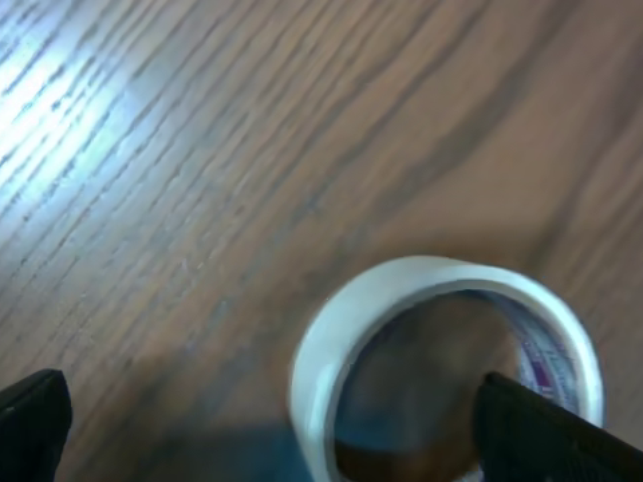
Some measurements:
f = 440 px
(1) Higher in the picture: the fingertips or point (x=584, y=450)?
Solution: the fingertips
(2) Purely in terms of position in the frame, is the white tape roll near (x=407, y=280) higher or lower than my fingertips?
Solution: higher
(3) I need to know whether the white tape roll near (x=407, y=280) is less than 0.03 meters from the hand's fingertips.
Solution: no
